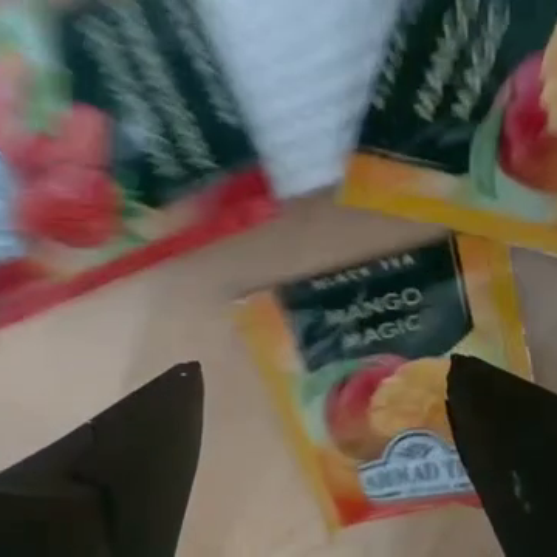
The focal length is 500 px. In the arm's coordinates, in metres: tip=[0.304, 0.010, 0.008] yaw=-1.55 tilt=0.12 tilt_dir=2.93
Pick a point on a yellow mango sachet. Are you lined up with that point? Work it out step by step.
Yellow mango sachet: at (395, 372)
Spot straight below the gripper: (319, 349)
Gap right in the image ≈ 0.019 m
Gap up in the image ≈ -0.006 m
Image right, in the arm's axes = (cos(yaw), sin(yaw)) = (cos(-1.55), sin(-1.55)) = (0.021, -1.000)
Image up, in the arm's axes = (-sin(yaw), cos(yaw)) = (1.000, 0.021)
Move = gap right × image right + gap up × image up = 0.019 × (0.021, -1.000) + (-0.006) × (1.000, 0.021) = (-0.006, -0.019) m
Goal = tip + move = (0.304, 0.010) + (-0.006, -0.019) = (0.298, -0.009) m
Length of the move = √((-0.006)² + (-0.019)²) = 0.01992 m
Lined up (within 0.02 m)? 0.01992 < 0.02, so yes
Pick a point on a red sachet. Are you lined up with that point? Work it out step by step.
Red sachet: at (41, 155)
Spot straight below the gripper: (319, 349)
Gap right in the image ≈ -0.054 m
Gap up in the image ≈ 0.046 m
Image right, in the arm's axes = (cos(yaw), sin(yaw)) = (cos(-1.55), sin(-1.55)) = (0.021, -1.000)
Image up, in the arm's axes = (-sin(yaw), cos(yaw)) = (1.000, 0.021)
Move = gap right × image right + gap up × image up = -0.054 × (0.021, -1.000) + 0.046 × (1.000, 0.021) = (0.045, 0.055) m
Goal = tip + move = (0.304, 0.010) + (0.045, 0.055) = (0.349, 0.065) m
Length of the move = √(0.045² + 0.055²) = 0.071 m
Lined up (within 0.02 m)? 0.071 ≥ 0.02, so no
